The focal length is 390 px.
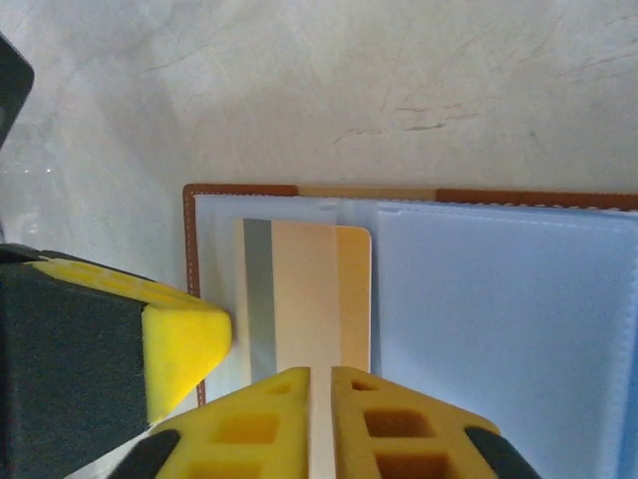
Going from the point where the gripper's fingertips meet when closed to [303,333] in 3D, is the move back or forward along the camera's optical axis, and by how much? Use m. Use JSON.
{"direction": "forward", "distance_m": 0.034}

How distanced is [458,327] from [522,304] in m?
0.016

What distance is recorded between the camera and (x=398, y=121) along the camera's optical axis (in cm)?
10.0

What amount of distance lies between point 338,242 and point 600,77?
0.070m

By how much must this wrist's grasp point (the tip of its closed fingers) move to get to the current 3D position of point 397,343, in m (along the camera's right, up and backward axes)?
(0.021, 0.007, -0.015)

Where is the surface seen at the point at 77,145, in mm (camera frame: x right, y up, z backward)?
(-127, 51, -209)

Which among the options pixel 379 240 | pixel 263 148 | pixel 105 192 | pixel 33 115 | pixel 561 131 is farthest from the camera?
pixel 33 115

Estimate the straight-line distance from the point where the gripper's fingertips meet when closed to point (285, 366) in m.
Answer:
0.043

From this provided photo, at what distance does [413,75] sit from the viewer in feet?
0.313

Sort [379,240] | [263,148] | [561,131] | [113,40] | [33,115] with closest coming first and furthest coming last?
1. [561,131]
2. [379,240]
3. [263,148]
4. [113,40]
5. [33,115]

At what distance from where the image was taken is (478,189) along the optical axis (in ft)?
0.300

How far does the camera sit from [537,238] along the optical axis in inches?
3.35

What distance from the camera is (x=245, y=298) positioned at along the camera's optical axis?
0.469 ft

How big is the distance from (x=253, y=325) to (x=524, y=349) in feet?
0.289

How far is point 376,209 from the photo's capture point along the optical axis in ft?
0.353

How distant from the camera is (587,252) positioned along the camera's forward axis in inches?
3.15

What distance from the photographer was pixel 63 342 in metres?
0.098

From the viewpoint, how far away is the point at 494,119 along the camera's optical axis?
3.40 inches

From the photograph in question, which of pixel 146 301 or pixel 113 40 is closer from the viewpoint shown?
pixel 146 301

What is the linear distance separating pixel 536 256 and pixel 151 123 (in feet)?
0.496

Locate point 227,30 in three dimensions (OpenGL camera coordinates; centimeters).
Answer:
(-2.9, 7.0, -12.9)

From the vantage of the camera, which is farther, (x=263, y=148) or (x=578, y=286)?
(x=263, y=148)

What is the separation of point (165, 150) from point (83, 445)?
0.357ft

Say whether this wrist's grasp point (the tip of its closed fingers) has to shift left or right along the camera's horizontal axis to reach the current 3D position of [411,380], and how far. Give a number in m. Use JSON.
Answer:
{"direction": "right", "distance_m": 0.025}

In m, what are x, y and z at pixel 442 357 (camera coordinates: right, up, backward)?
(0.033, -0.030, -0.101)

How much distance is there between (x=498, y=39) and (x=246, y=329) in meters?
0.117
